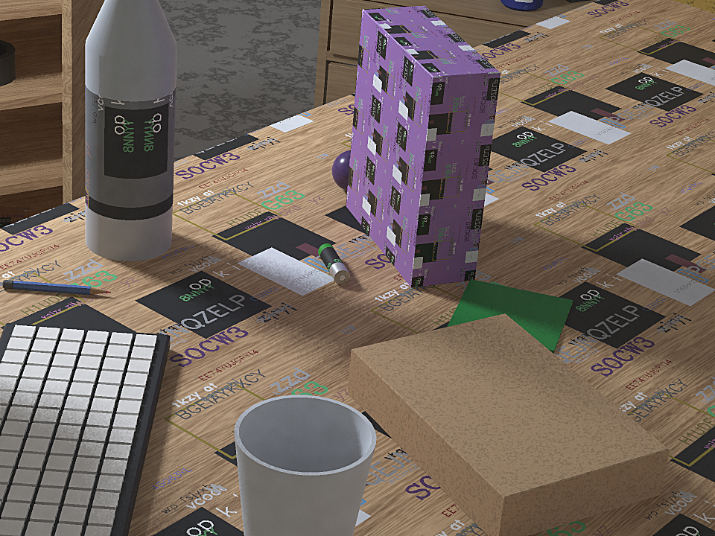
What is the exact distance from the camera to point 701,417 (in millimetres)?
1317

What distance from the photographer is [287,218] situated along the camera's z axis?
5.127 ft

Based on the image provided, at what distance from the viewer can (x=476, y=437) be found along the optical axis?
3.920ft

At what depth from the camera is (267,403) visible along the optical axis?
1.089 m

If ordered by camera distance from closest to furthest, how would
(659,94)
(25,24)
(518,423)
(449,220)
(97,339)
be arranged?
1. (518,423)
2. (97,339)
3. (449,220)
4. (659,94)
5. (25,24)

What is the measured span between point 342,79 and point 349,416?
1.937 m

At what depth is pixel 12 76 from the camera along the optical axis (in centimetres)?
281.7

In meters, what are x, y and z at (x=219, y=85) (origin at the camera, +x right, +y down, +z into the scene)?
(-0.336, -0.444, 4.114)

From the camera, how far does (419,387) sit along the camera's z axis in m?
1.247

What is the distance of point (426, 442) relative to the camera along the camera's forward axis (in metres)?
1.213

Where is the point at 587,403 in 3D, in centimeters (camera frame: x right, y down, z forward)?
(16.9, 10.0, 124.5)

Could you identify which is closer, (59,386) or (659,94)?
(59,386)

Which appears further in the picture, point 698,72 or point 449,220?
point 698,72

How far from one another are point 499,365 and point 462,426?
93mm

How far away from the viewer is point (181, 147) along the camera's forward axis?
3.783 metres

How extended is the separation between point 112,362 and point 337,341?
0.191 meters

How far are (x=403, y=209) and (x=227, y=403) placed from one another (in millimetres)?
272
